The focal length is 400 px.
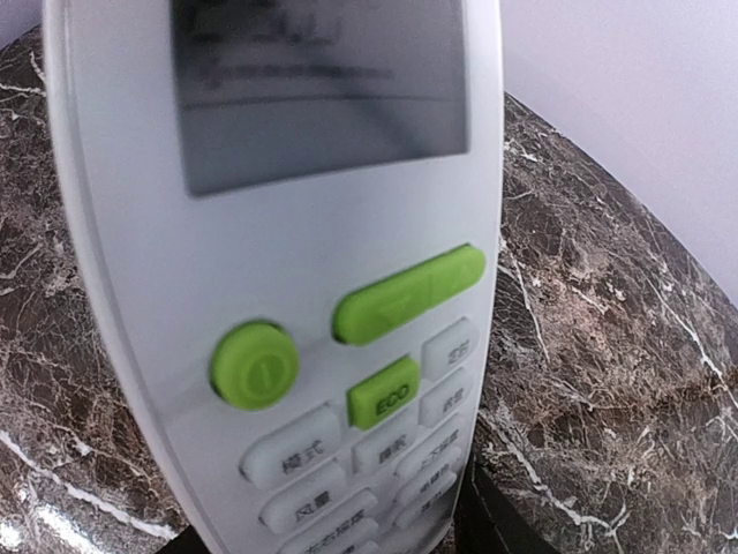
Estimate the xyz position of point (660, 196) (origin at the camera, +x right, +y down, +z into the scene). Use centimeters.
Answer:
(39.3, -10.5, 40.2)

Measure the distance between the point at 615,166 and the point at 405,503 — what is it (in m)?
0.498

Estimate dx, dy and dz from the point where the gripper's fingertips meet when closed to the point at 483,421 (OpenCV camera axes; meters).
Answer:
(0.078, 0.038, 0.134)

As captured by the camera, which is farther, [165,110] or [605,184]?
[605,184]

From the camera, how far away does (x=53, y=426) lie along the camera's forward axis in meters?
0.158

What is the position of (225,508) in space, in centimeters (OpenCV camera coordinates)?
(-2.0, 3.5, 5.0)

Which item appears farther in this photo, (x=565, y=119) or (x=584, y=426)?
(x=565, y=119)

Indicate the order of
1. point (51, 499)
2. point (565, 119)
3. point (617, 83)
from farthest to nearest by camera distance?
point (565, 119) → point (617, 83) → point (51, 499)

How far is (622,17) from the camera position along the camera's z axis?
28.4cm

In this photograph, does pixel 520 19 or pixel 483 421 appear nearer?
pixel 483 421

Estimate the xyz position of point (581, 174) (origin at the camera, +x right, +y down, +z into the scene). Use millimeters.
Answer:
(241, -111, 370)

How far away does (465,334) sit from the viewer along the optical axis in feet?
0.229

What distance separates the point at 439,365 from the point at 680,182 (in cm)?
51.3

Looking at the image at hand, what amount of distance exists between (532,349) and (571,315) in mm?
56

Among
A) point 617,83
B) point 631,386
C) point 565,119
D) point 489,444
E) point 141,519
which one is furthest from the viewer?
point 565,119

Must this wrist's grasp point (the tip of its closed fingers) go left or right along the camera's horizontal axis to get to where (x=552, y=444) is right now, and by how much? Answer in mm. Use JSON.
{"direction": "right", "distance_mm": 134}

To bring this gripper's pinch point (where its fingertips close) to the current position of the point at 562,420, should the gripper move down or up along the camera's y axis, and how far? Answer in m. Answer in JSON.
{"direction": "down", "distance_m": 0.050}

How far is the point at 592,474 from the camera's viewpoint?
23.1cm

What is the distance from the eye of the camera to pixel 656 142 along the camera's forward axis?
359 millimetres

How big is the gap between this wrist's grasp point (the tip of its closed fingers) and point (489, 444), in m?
0.161

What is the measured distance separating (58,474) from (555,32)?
560 mm

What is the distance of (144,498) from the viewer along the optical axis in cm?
7.0

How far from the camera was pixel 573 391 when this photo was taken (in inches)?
10.06

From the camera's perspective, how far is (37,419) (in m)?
0.156

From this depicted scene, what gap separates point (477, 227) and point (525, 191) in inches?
11.82

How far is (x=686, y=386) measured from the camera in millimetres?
298

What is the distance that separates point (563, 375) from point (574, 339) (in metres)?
0.034
